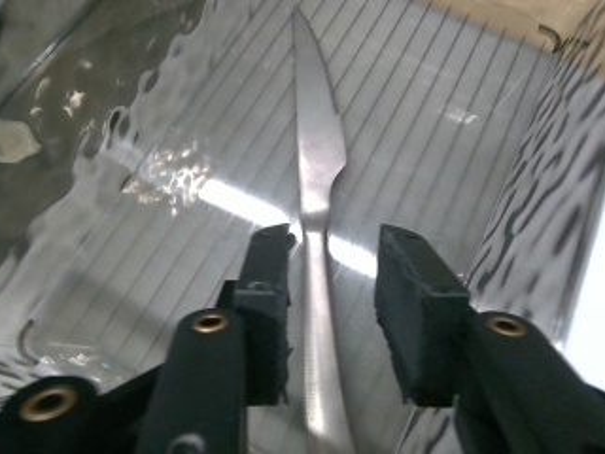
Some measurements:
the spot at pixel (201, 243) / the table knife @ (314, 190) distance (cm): 5.5
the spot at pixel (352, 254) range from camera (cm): 17.7
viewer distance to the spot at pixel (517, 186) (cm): 17.2
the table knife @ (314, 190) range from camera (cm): 18.4
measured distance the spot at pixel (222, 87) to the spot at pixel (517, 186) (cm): 14.2
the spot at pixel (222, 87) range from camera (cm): 20.2
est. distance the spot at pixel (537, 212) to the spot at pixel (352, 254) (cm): 7.1
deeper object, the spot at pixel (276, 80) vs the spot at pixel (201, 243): spot at pixel (276, 80)
